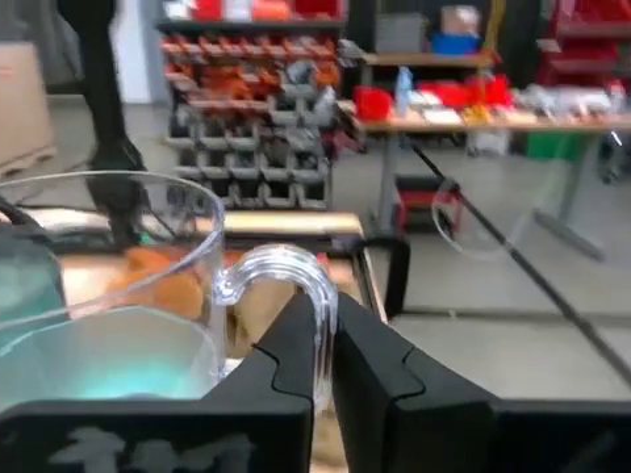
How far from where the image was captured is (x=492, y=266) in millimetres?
2574

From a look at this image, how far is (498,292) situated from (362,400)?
8.041 ft

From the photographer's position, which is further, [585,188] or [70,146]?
[70,146]

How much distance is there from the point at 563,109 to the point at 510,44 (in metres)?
2.376

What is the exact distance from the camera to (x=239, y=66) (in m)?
2.112

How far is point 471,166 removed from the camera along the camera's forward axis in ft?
14.799

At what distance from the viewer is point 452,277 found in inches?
94.97

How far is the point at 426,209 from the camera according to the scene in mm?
2780

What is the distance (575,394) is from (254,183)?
1717mm

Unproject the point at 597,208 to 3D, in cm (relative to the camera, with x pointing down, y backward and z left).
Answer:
(-22.3, -354.3, -220.9)

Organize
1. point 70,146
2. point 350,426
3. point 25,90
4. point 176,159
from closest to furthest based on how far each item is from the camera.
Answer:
1. point 350,426
2. point 176,159
3. point 25,90
4. point 70,146

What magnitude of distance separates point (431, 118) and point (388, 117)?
0.754 feet

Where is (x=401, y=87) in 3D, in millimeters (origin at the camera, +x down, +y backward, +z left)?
(-777, -2262, -441)

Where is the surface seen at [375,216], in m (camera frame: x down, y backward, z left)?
(-0.147, -3.135, -0.423)

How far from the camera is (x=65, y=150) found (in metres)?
4.043

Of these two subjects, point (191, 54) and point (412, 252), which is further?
point (412, 252)

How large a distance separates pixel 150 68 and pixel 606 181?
5022mm

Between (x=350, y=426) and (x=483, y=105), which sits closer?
(x=350, y=426)

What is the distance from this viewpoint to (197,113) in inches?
85.56

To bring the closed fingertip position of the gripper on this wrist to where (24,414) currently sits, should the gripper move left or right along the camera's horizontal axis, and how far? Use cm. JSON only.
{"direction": "left", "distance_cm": 2.4}

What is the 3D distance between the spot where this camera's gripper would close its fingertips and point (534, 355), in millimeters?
2030

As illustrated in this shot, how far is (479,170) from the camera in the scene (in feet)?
14.499

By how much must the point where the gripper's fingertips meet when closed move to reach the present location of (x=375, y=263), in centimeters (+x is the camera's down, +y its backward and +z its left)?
(2.4, -58.4, -9.4)

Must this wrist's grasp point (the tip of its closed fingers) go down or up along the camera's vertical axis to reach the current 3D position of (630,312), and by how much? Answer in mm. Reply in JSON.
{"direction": "down", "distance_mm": 352}

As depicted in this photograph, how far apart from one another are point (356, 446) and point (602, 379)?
208.6 cm

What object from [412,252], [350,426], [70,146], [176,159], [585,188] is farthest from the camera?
[70,146]

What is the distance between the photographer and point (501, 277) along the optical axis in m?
2.450
